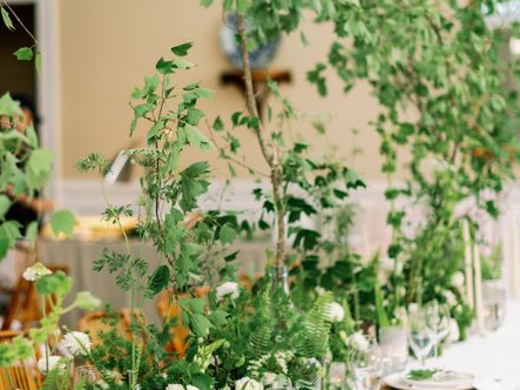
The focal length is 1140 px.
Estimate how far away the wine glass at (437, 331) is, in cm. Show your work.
Edges: (434, 303), (439, 357)
True size ~ 14.7 cm
Size in pixels = sqrt((439 - 434)**2 + (357 - 303)**2) = 54 px
Distance from the camera = focal length * true size / size in pixels = 1140 * 14.7 / 54 = 310.3 cm
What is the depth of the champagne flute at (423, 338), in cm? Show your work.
Edges: (418, 304), (422, 365)
True size ~ 16.5 cm
Size in pixels = sqrt((422 - 418)**2 + (365 - 304)**2) = 61 px
Distance from the camera = focal length * true size / size in pixels = 1140 * 16.5 / 61 = 308.4 cm
